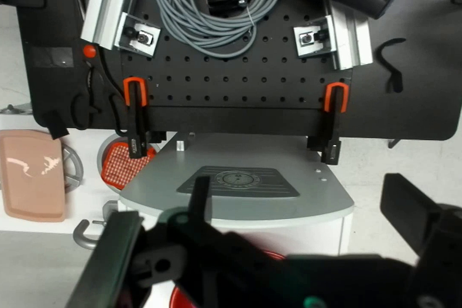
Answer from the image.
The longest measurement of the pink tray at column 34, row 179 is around twenty-two centimetres.
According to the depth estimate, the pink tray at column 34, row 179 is seventy-two centimetres from the camera.
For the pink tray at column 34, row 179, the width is fifteen centimetres.
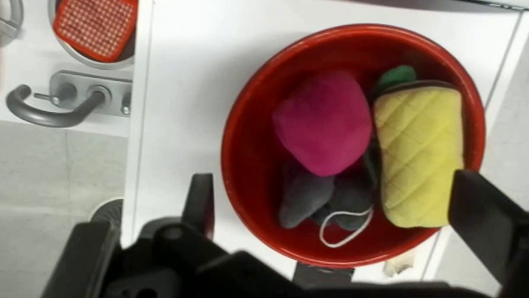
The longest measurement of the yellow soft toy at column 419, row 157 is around eight centimetres.
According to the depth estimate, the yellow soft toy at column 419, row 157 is twenty-four centimetres from the camera.
